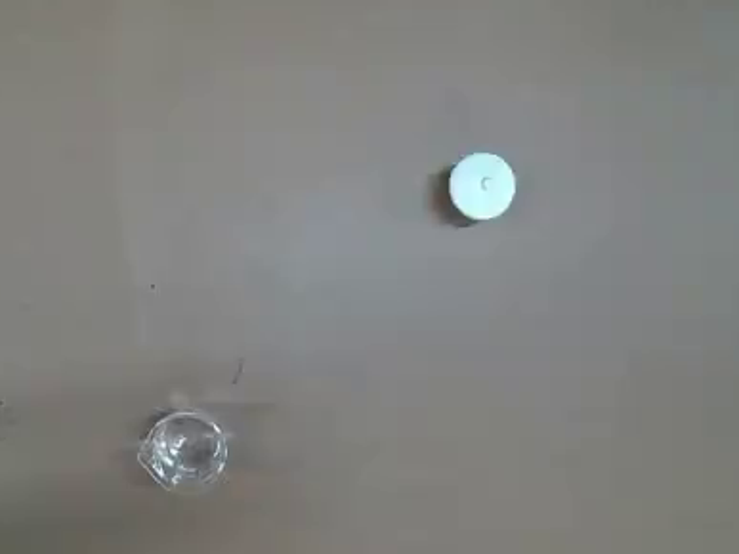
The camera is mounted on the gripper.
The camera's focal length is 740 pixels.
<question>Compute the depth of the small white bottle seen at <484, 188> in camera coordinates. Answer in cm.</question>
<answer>Around 59.8 cm</answer>
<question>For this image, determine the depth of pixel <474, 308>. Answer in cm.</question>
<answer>Around 62.1 cm</answer>
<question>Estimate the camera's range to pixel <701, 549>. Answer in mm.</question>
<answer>Around 640 mm</answer>
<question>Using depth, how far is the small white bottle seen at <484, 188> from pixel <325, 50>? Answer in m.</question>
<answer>Around 0.170 m</answer>
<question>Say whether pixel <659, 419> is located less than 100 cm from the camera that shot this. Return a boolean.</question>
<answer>True</answer>
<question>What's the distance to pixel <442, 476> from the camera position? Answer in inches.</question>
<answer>Around 24.1 in</answer>
